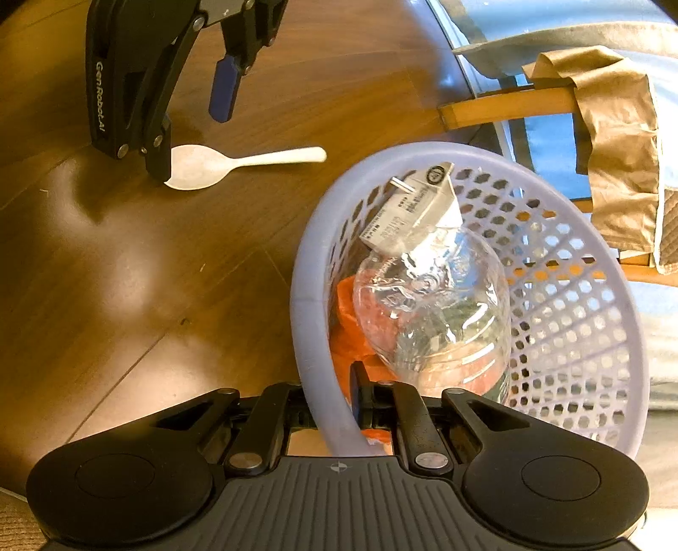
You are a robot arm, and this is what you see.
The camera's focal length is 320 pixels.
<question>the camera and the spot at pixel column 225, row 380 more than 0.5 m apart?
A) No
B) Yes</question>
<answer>A</answer>
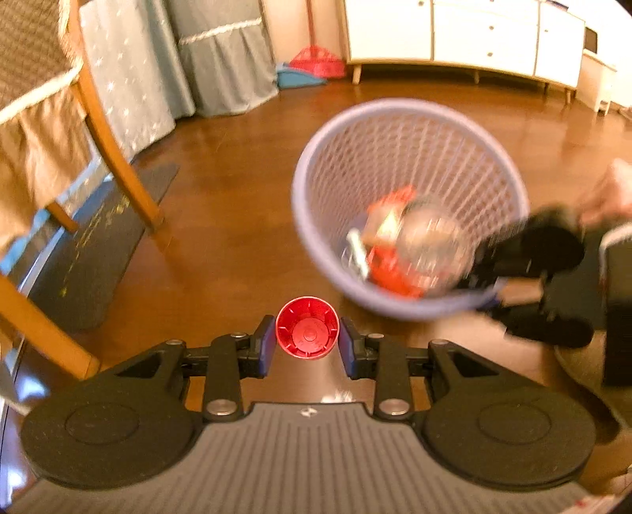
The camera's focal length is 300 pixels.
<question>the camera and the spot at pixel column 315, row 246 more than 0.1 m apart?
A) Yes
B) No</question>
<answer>A</answer>
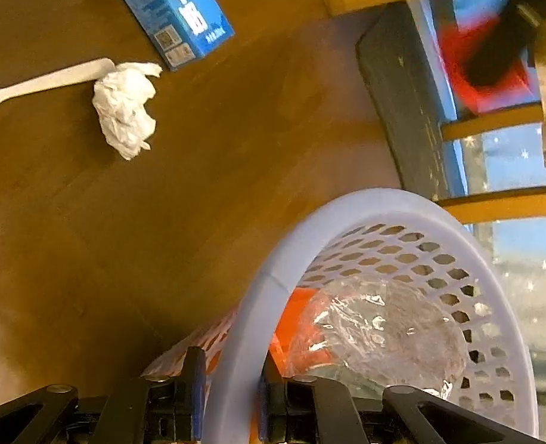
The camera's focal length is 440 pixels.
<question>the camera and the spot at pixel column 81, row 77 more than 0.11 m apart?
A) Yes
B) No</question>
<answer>A</answer>
